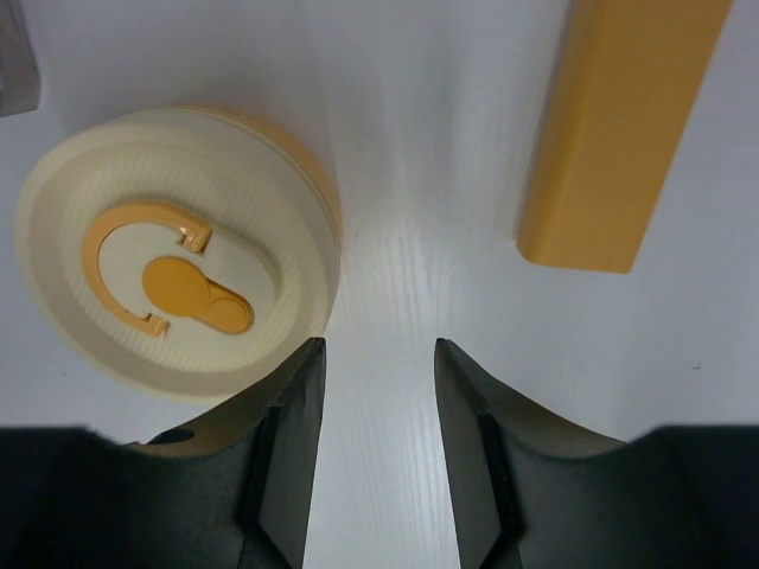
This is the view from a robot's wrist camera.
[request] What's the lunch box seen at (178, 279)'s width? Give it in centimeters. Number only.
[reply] 11.8
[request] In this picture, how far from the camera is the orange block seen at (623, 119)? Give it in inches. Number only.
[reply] 7.1
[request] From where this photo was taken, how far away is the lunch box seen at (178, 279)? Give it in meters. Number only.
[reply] 0.168
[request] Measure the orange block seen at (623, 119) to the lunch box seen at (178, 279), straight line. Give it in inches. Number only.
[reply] 7.1
